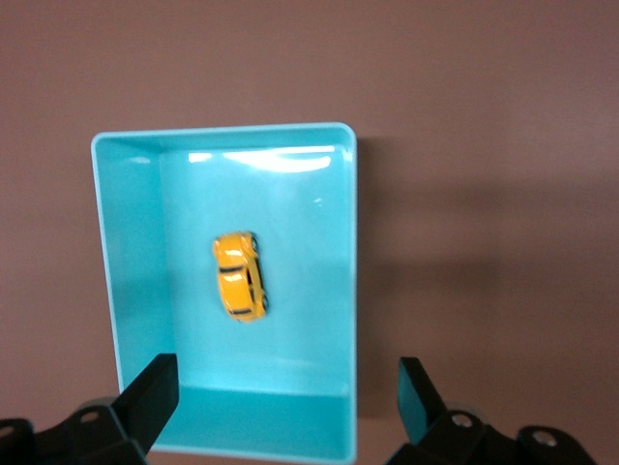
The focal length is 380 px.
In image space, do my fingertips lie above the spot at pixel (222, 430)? Yes.
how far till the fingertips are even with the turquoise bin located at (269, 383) Roughly 29.3 cm.
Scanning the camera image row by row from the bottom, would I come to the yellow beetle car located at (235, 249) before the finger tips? No.
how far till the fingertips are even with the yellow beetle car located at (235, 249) Roughly 26.0 cm.
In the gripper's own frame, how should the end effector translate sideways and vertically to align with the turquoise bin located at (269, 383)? The in-plane displacement from the gripper axis to the turquoise bin located at (269, 383) amounts to 4.4 cm left and 14.8 cm down.
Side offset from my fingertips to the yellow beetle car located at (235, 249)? 7.7 cm left to line up with the yellow beetle car located at (235, 249).
